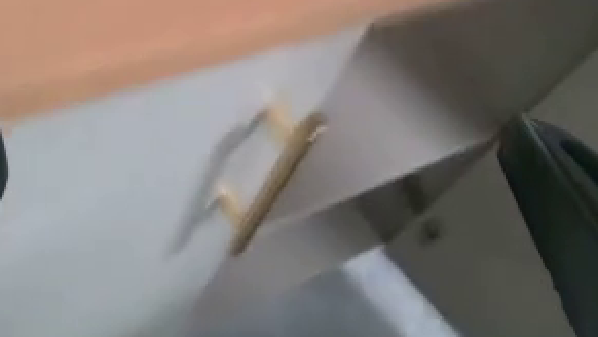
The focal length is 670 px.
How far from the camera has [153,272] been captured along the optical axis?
0.486 metres

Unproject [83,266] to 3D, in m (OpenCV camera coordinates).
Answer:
(-0.132, 0.060, 0.394)

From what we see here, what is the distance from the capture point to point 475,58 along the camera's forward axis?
748mm

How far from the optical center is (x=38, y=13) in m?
0.183

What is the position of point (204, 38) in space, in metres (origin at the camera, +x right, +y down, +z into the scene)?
(-0.030, -0.040, 0.203)

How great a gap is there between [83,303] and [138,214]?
0.150 metres

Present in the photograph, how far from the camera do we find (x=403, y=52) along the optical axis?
76.7 centimetres

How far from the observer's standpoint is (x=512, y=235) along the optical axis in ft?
2.699

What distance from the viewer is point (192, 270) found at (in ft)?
1.777

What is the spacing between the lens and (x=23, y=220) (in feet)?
0.971

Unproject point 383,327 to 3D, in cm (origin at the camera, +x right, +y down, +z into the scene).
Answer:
(12.6, 24.8, 106.1)

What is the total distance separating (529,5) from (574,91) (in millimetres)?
94

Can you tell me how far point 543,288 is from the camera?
0.834 metres

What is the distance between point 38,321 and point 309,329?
1.940 ft

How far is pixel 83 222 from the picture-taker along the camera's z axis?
0.331 m
